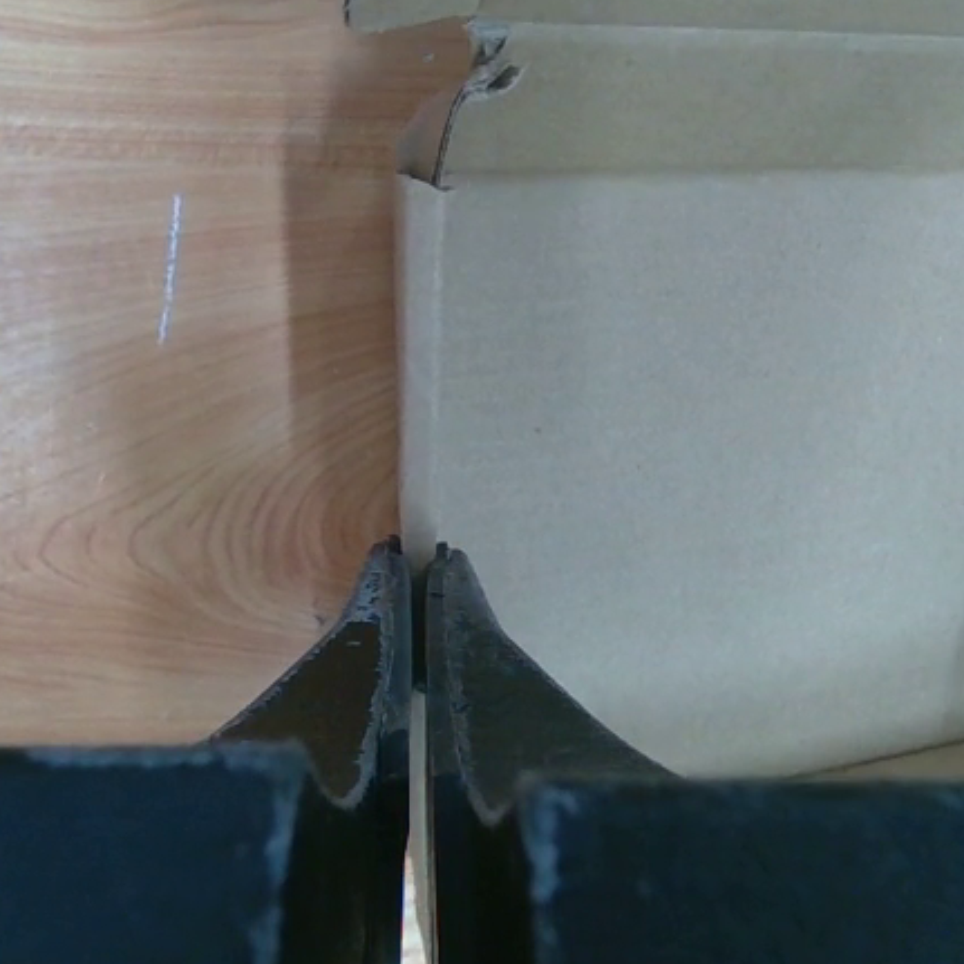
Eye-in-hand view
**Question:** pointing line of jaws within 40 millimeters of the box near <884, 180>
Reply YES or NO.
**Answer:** NO

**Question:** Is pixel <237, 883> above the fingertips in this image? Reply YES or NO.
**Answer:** NO

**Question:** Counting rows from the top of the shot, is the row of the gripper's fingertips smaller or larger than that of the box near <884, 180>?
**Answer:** larger

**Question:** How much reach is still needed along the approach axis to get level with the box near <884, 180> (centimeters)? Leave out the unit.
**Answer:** 7.2

